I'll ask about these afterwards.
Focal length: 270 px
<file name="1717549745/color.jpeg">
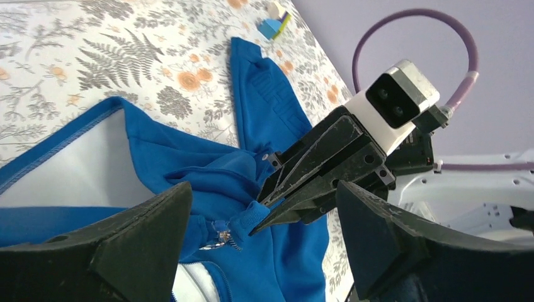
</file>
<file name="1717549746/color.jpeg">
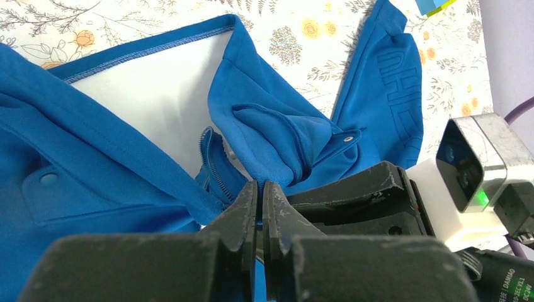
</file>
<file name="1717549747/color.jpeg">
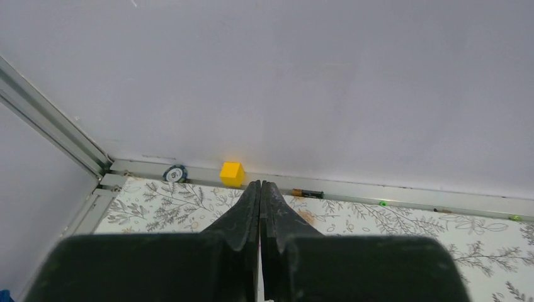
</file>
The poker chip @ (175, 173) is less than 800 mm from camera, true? Yep.
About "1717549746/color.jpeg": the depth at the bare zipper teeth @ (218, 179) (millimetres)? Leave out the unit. 345
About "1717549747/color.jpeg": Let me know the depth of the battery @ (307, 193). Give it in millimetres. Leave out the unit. 357
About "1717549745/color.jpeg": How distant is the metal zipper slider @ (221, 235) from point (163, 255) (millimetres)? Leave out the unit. 91
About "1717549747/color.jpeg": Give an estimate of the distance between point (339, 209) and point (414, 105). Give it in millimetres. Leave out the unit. 148
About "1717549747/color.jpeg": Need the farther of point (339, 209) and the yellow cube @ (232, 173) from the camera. yellow cube @ (232, 173)
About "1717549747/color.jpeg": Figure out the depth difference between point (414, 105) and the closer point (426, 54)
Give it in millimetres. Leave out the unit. 38
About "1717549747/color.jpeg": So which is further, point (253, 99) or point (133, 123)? point (133, 123)
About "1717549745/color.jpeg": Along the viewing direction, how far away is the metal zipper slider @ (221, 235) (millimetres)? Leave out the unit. 194
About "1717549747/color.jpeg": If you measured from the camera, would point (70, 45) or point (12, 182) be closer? point (70, 45)
